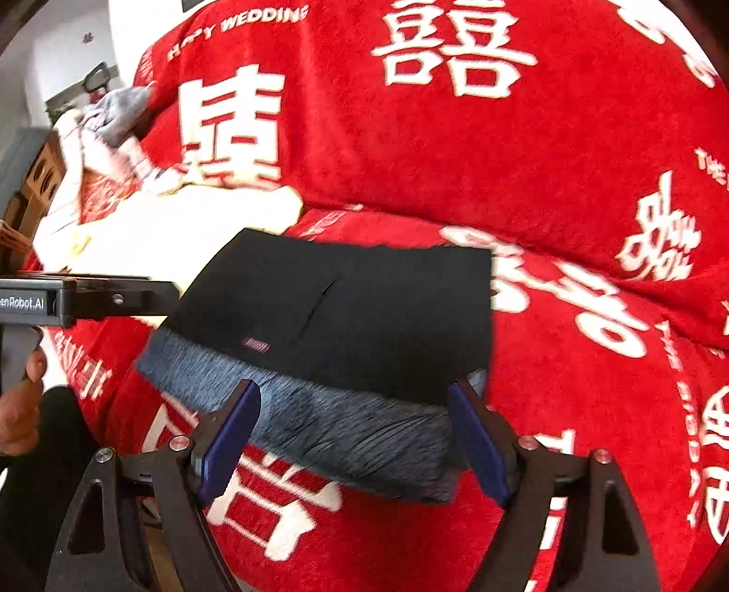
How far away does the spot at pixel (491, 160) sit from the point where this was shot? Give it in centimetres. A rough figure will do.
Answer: Approximately 35cm.
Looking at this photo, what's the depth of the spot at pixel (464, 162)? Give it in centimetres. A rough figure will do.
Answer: Approximately 37cm.
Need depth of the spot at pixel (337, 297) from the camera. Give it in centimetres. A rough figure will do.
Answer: Approximately 22cm.
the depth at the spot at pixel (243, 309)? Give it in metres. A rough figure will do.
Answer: Approximately 0.22m.
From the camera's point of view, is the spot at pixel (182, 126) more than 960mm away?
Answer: No.
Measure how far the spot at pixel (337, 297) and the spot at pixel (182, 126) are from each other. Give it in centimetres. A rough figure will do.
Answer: Approximately 64cm.
